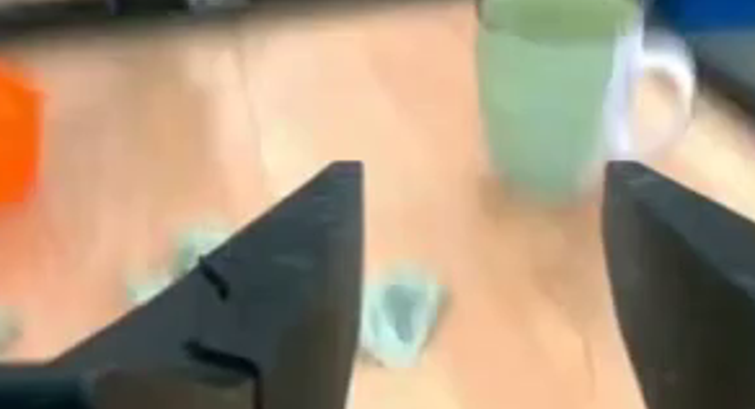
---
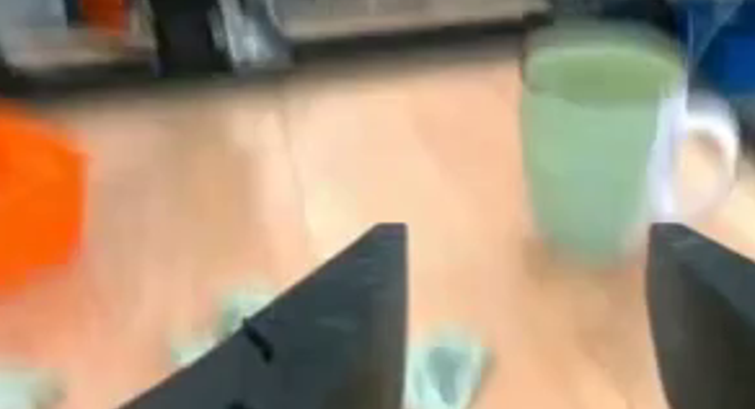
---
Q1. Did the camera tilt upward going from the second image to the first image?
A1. no

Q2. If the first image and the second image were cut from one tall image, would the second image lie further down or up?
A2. up

